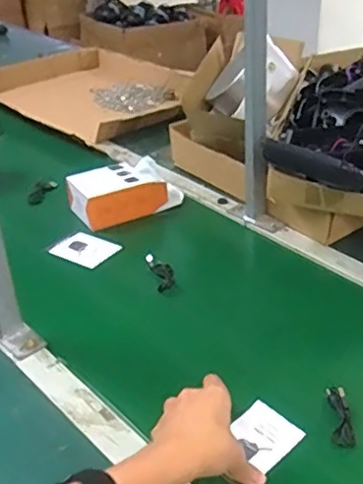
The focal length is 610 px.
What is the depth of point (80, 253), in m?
0.96
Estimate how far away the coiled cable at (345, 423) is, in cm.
67.6
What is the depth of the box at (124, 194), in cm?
106.6
